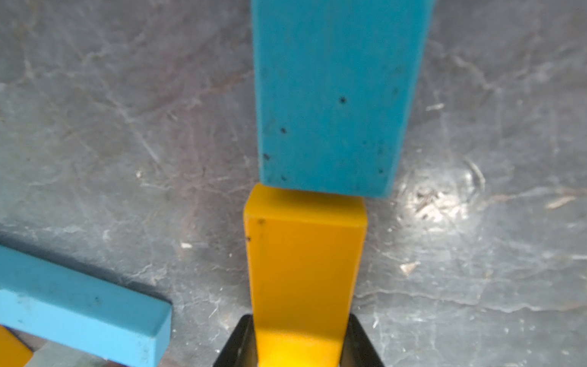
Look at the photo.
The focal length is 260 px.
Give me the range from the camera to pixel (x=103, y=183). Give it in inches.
Roughly 3.2 inches.
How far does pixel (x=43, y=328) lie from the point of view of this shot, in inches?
Roughly 4.0 inches.
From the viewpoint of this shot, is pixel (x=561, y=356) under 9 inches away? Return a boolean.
True
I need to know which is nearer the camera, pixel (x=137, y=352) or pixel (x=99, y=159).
Pixel (x=99, y=159).
